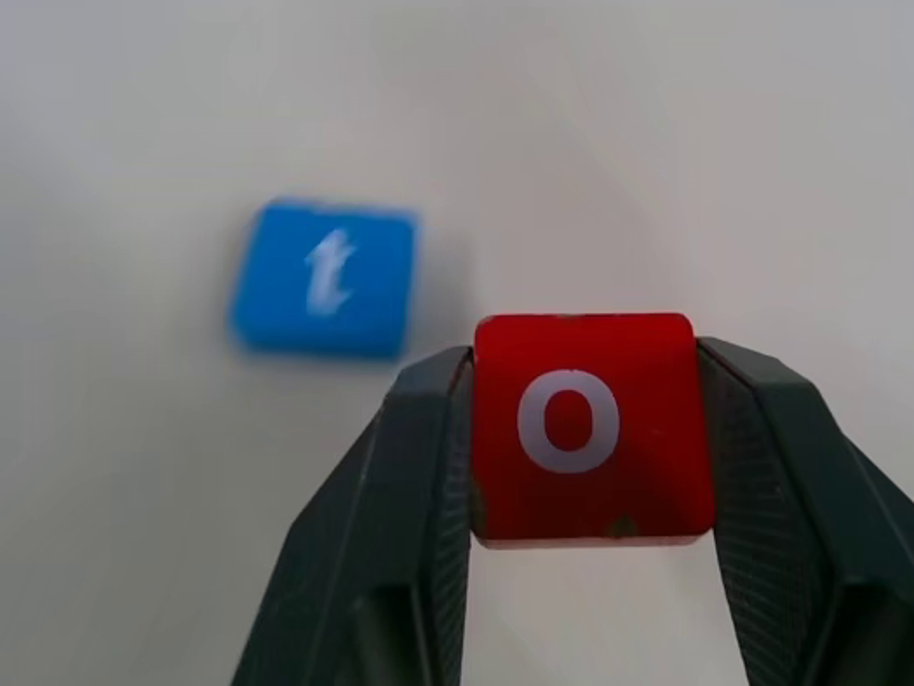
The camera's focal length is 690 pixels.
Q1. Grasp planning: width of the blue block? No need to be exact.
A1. roughly 3 cm

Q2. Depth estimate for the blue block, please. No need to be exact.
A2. About 14 cm from the camera.

